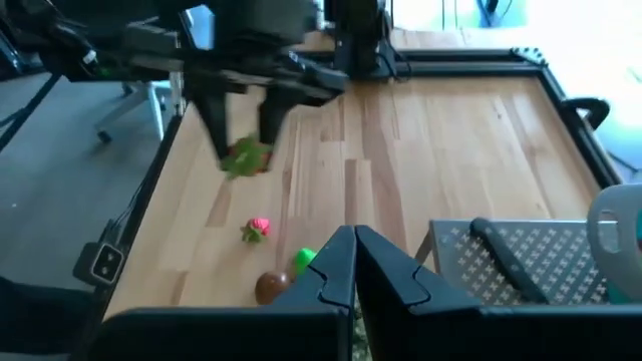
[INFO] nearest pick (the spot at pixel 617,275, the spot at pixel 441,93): The spot at pixel 617,275
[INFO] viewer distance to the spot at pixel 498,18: 2353 mm
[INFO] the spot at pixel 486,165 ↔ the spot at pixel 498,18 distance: 2363 mm
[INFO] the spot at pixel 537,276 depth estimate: 298 mm
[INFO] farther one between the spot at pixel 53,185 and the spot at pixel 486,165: The spot at pixel 53,185
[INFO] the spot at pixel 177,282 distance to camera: 438 mm
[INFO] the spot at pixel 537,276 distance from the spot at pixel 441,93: 444 mm
